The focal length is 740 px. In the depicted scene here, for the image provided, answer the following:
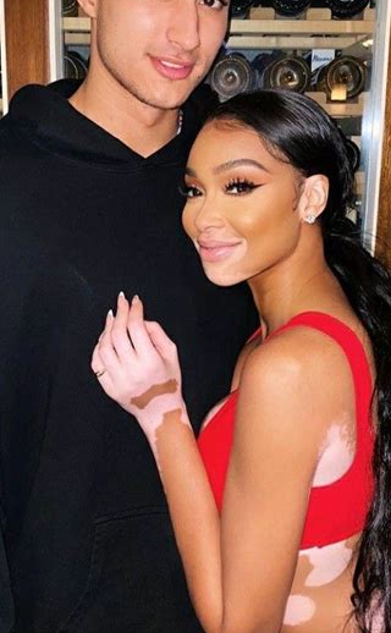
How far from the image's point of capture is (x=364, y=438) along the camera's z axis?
89 cm

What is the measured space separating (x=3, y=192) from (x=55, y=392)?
264 millimetres

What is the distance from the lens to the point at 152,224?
101 cm

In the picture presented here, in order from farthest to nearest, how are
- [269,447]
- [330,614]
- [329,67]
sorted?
[329,67]
[330,614]
[269,447]

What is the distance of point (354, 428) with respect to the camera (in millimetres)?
863

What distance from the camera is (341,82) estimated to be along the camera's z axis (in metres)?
1.61

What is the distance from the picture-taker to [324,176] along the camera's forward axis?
2.99 ft

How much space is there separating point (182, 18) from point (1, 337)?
1.54 feet

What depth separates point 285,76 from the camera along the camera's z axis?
165 cm

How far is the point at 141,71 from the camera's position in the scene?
0.96 metres

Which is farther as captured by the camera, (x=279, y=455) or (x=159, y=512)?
(x=159, y=512)

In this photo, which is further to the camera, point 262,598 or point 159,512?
point 159,512

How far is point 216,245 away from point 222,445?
252 millimetres

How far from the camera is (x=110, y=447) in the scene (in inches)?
39.4

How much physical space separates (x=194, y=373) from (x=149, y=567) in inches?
10.7

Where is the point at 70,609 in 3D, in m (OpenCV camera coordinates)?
(-0.17, 0.39, 1.00)

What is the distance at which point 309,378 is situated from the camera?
81 centimetres

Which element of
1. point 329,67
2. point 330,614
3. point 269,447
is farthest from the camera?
point 329,67

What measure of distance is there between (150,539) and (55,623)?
6.4 inches

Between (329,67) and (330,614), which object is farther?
(329,67)

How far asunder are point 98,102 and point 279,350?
1.48ft

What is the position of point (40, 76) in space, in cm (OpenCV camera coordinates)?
(-29, -46, 138)

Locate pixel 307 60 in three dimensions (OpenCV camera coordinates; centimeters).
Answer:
(26, -59, 167)
